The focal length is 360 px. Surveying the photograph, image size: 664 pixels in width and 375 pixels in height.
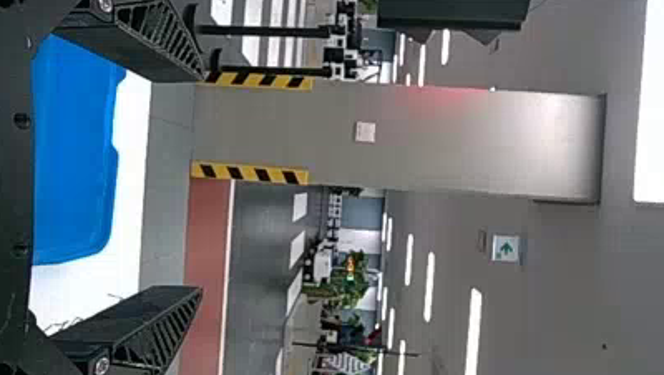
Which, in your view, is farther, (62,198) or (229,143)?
(229,143)

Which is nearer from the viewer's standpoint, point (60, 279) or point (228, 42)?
point (60, 279)

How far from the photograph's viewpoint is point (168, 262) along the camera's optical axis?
2.21 metres

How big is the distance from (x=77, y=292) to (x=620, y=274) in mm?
2557

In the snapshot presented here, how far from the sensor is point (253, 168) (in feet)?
7.79

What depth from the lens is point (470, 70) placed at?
16.395ft

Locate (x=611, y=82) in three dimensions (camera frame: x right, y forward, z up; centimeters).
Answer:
(174.7, 219.7, 66.0)

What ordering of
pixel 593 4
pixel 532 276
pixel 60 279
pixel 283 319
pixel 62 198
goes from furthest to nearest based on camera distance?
pixel 283 319
pixel 532 276
pixel 593 4
pixel 60 279
pixel 62 198

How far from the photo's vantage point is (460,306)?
4800 millimetres

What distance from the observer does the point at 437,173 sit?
2294mm

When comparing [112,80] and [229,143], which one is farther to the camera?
[229,143]

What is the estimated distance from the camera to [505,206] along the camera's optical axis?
3625 millimetres

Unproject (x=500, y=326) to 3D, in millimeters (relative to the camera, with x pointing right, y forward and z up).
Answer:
(1673, 3539, -1379)

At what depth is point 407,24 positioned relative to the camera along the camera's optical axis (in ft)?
5.72

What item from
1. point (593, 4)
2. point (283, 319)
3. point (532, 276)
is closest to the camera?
point (593, 4)

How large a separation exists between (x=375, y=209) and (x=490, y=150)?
1187.5cm

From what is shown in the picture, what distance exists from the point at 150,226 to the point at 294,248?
17.605ft

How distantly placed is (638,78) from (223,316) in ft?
11.72

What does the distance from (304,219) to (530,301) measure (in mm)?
5990

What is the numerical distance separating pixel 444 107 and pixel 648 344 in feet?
5.51

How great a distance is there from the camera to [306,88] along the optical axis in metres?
2.36

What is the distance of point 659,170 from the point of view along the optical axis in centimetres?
179.2

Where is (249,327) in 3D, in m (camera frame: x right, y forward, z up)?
(-0.974, 4.272, -1.666)
